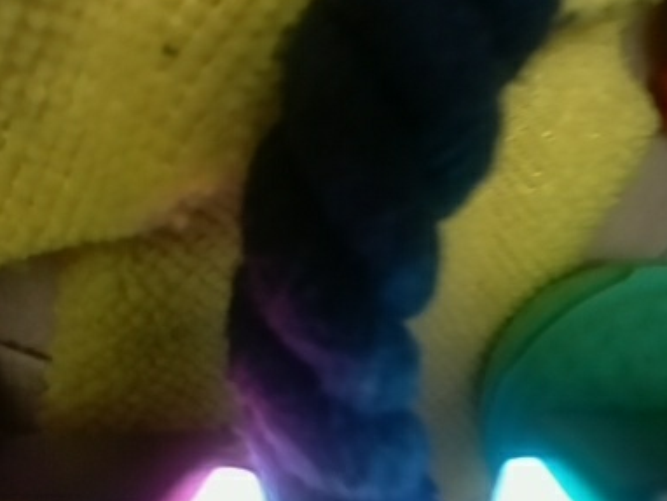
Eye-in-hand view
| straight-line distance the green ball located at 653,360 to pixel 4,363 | 9cm |
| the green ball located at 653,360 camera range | 7cm |
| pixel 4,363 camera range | 8cm |
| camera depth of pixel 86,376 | 7cm |
